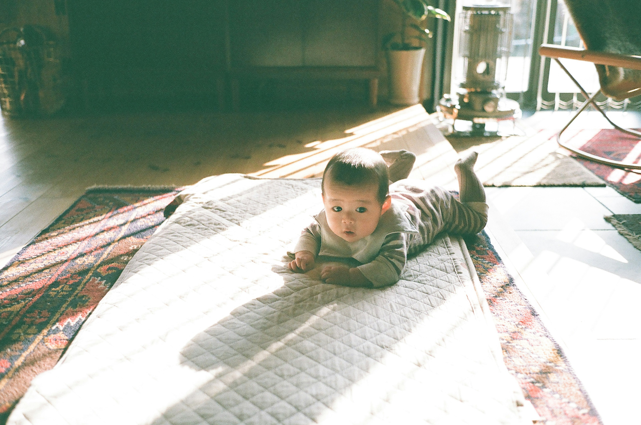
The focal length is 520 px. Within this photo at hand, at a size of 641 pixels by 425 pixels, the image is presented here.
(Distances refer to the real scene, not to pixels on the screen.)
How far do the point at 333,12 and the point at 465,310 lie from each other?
313 cm

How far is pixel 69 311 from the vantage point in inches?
56.7

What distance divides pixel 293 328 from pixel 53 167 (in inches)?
82.5

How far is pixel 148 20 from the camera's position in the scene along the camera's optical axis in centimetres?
390

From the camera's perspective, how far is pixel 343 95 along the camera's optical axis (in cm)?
438

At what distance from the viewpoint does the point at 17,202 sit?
228 centimetres

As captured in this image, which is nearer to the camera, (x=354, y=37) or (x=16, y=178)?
(x=16, y=178)

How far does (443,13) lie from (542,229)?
233cm

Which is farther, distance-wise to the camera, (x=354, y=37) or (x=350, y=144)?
(x=354, y=37)

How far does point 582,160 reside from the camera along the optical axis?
2.82 m

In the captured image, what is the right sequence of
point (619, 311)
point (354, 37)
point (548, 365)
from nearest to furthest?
point (548, 365)
point (619, 311)
point (354, 37)

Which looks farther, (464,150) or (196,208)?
(464,150)

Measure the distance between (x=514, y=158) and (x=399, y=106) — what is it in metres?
1.48

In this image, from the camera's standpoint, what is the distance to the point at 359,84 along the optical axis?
171 inches

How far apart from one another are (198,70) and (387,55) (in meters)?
1.47

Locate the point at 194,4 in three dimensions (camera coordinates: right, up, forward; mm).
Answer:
(-934, 1536, 3867)

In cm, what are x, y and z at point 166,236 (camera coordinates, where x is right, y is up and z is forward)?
(-50, -8, 170)

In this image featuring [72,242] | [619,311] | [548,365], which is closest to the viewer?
[548,365]

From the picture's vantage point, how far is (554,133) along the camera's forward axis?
346cm

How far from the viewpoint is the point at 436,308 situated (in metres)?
1.33

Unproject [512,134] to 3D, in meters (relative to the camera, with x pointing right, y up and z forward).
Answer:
(1.27, 0.51, 3.44)

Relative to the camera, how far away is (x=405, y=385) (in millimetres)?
1068

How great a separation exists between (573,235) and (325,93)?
2817 mm
